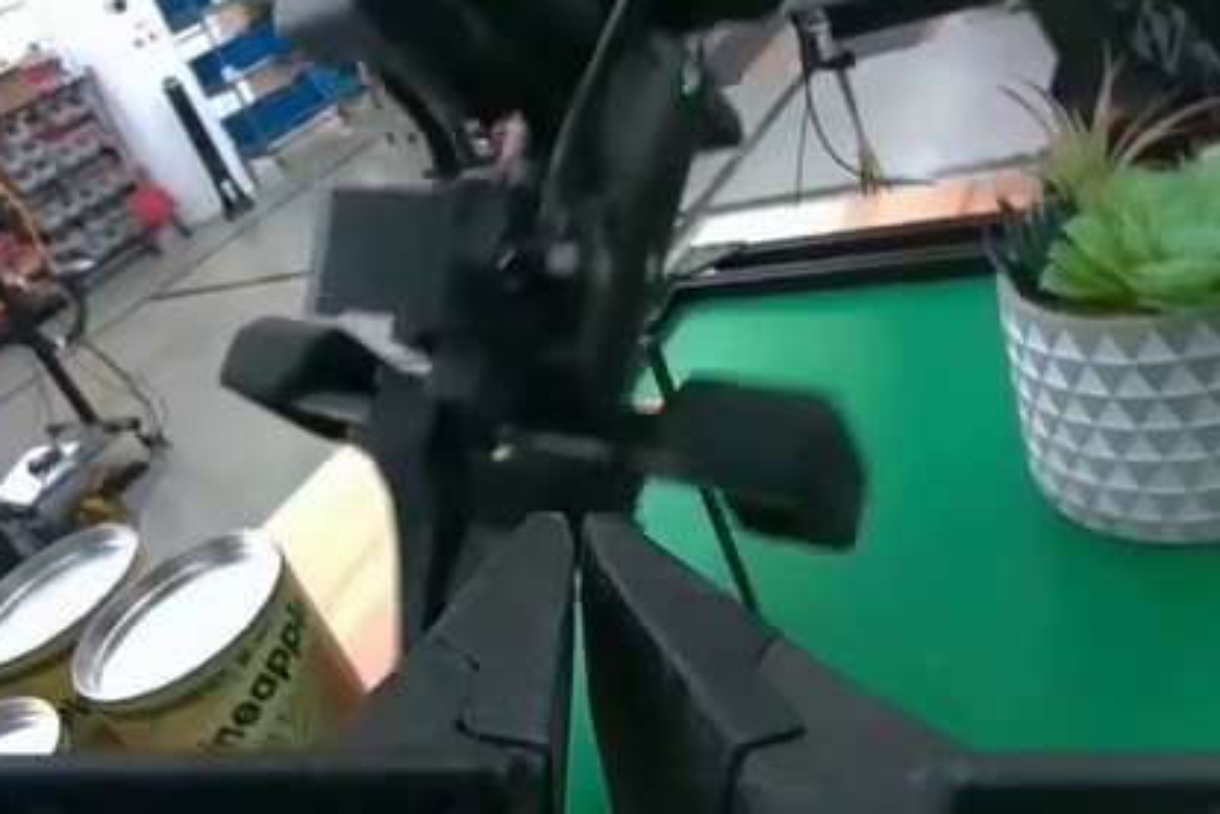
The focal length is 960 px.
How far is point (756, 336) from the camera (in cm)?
78.0
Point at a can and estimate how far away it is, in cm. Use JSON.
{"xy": [216, 671], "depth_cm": 26.6}
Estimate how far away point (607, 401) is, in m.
0.255
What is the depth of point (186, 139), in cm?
591.4
